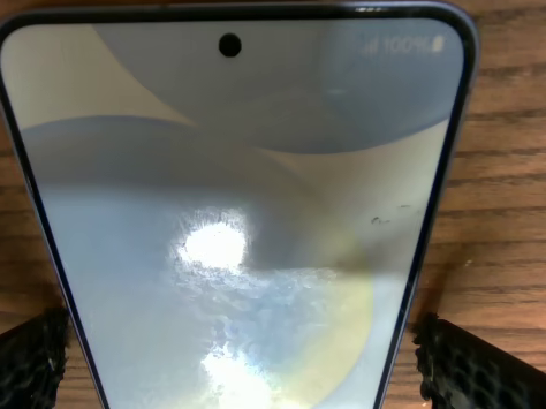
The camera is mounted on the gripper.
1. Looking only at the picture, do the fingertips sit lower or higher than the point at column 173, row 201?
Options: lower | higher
lower
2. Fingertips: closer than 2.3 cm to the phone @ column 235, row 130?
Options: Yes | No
No
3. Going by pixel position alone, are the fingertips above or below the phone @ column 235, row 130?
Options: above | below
below
